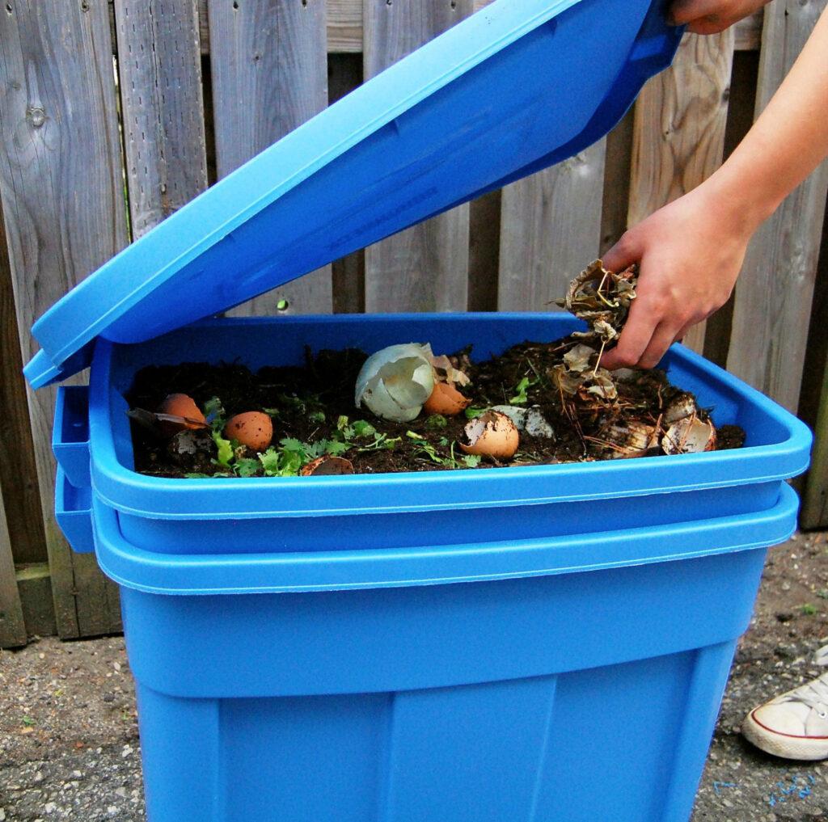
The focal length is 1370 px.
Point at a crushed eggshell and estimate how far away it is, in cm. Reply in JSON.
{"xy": [395, 381], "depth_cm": 102.2}
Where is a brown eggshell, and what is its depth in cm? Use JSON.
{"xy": [492, 436], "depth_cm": 95.5}
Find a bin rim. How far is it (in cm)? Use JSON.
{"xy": [447, 482], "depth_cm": 79.2}
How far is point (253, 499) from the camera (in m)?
0.781
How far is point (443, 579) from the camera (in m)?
0.815
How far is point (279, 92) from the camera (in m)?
1.306
